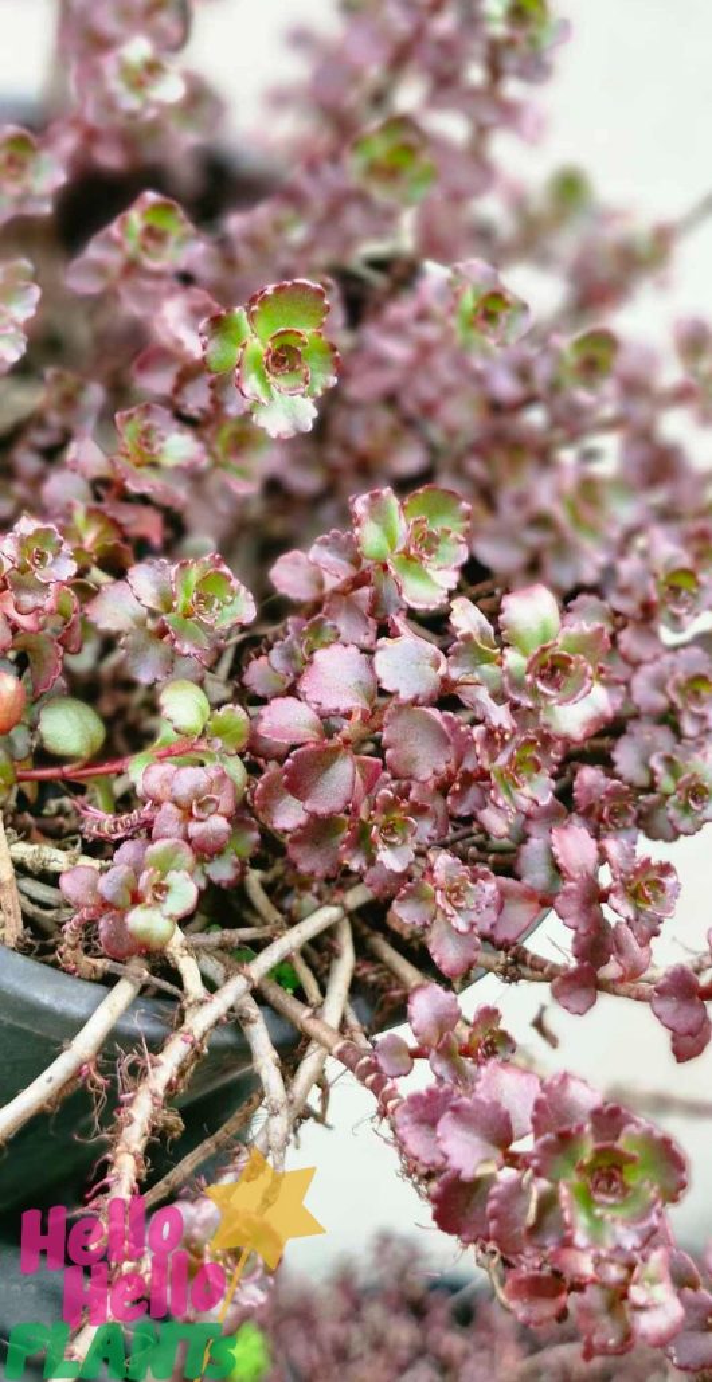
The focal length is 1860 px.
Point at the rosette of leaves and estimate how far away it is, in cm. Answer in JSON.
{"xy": [542, 1178], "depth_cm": 33.1}
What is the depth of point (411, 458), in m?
0.549
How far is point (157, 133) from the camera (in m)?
0.543
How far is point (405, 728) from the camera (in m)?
0.373
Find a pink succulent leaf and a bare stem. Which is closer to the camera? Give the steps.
Pink succulent leaf: at (474, 1135), depth ≈ 34.3 cm
Bare stem: at (102, 767), depth ≈ 41.2 cm
Compare the depths: 34.3 < 41.2
Answer: pink succulent leaf
